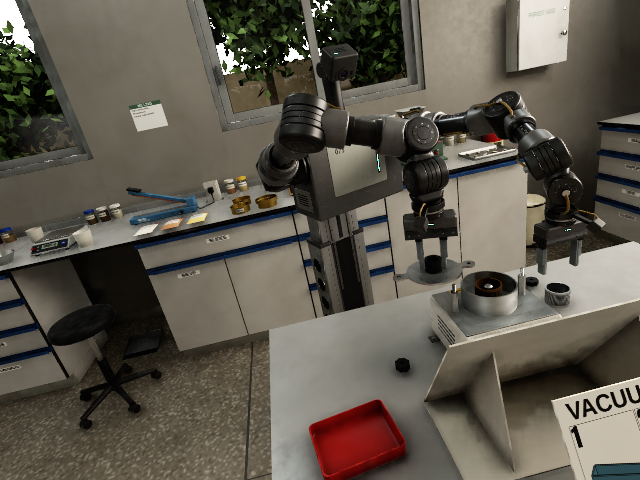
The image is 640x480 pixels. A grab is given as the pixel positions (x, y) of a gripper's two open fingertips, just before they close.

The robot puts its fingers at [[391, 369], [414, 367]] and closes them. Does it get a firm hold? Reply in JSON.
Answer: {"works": true}

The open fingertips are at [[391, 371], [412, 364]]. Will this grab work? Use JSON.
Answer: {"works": true}

